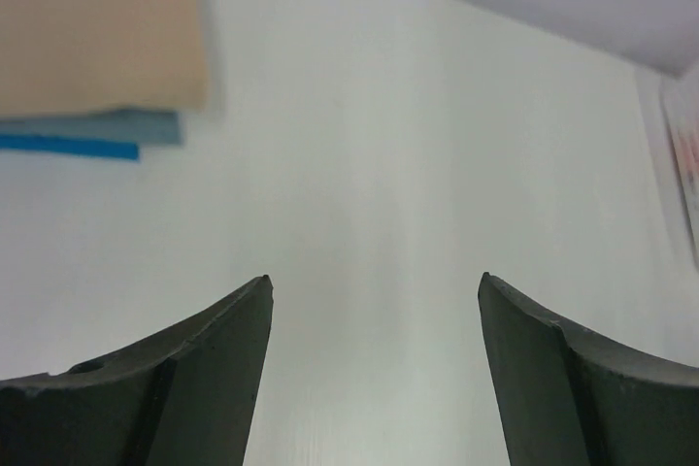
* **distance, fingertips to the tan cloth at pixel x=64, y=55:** 0.28 meters.
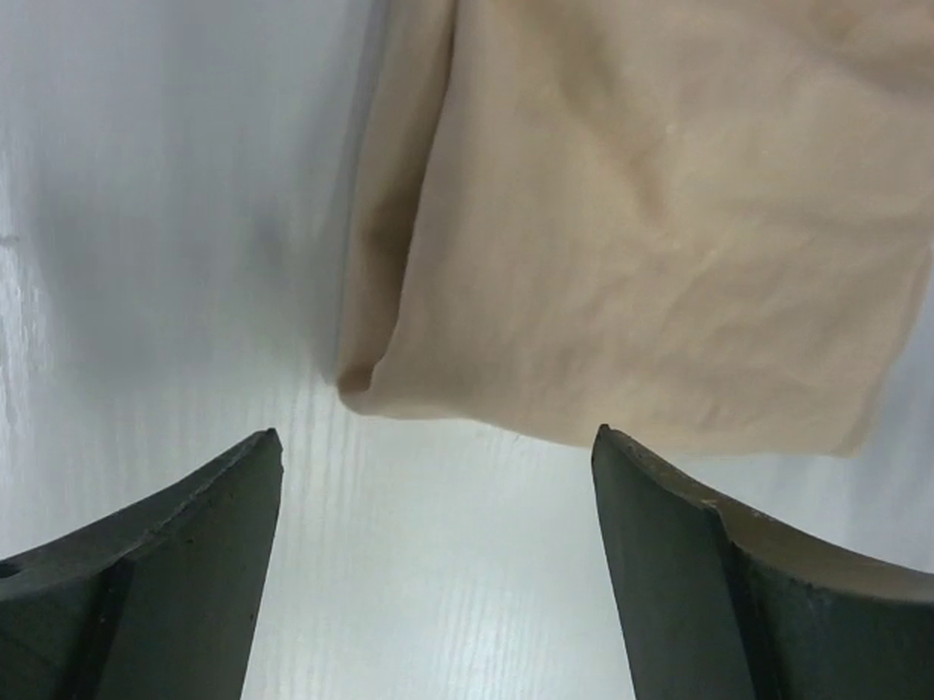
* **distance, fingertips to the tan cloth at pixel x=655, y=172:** 0.12 meters.
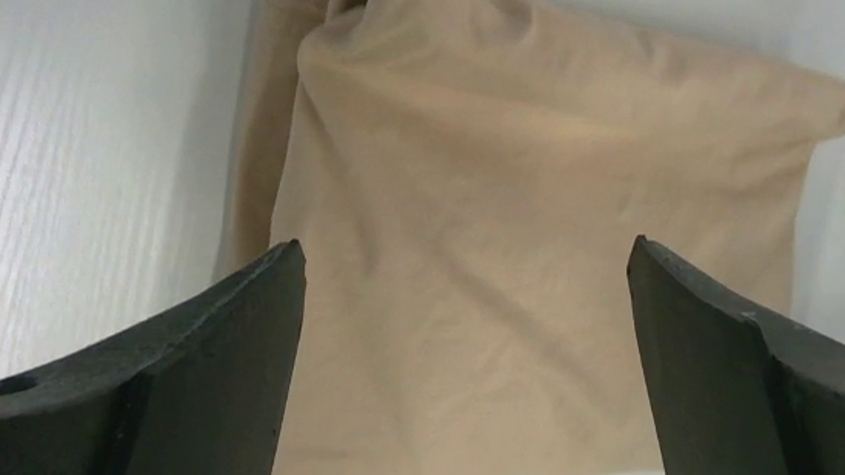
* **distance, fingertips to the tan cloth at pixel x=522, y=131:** 0.12 meters.
